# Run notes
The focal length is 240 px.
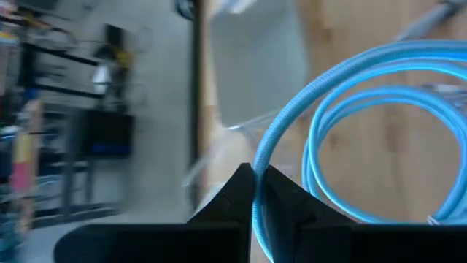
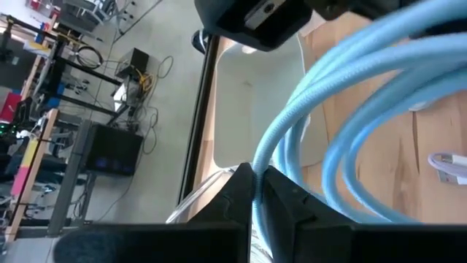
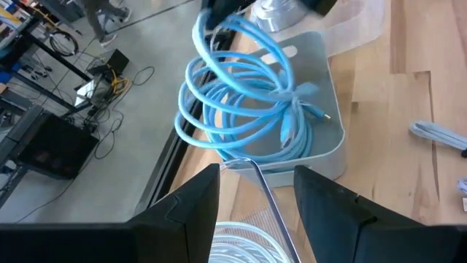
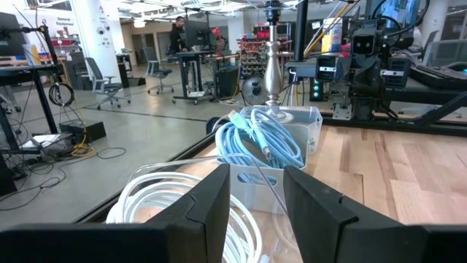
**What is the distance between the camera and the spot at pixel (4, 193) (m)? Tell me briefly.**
Roughly 2.034 m.

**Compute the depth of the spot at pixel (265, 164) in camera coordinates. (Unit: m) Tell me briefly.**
Depth: 0.335 m.

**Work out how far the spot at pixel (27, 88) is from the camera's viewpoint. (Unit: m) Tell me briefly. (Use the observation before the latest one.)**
Depth: 2.588 m.

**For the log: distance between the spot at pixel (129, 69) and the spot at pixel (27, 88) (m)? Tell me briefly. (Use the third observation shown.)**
They're about 1.106 m apart.

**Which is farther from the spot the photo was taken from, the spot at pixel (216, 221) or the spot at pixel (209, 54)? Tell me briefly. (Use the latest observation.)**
That's the spot at pixel (209, 54).

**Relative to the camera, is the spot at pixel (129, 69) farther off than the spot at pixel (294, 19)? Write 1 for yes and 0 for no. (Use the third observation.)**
1

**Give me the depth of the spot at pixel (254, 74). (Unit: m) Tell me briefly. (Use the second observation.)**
0.389 m, roughly.

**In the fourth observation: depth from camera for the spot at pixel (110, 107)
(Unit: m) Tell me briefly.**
4.762 m from the camera.

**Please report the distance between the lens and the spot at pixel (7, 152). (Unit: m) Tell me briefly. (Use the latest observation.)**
Close to 2.428 m.

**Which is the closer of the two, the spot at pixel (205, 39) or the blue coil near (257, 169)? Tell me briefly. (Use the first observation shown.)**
The blue coil near (257, 169) sits closer.

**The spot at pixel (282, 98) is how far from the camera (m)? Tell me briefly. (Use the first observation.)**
About 0.372 m from the camera.

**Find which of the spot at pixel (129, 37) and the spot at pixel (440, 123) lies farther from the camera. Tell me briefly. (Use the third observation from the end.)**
That's the spot at pixel (129, 37).

